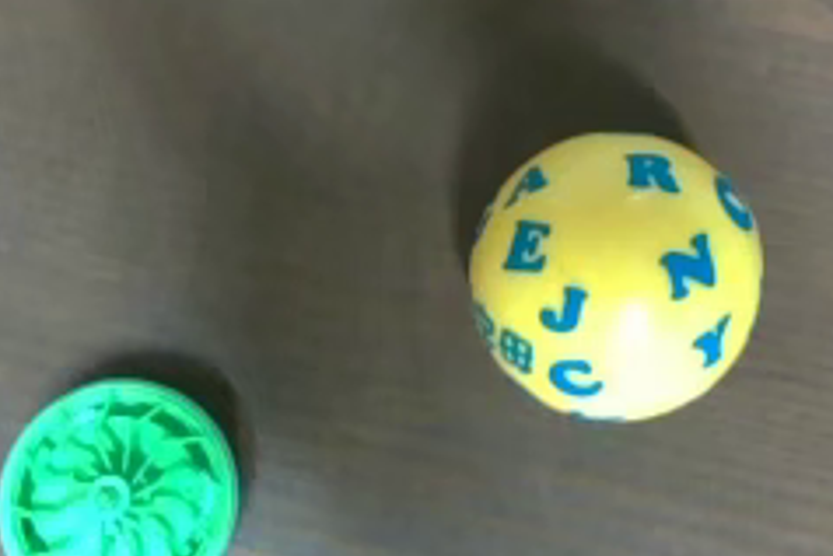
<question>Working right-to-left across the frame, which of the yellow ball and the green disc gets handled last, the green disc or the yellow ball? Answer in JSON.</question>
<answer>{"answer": "the green disc"}</answer>
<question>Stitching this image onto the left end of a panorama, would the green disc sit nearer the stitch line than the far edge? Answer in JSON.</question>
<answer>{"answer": "no"}</answer>
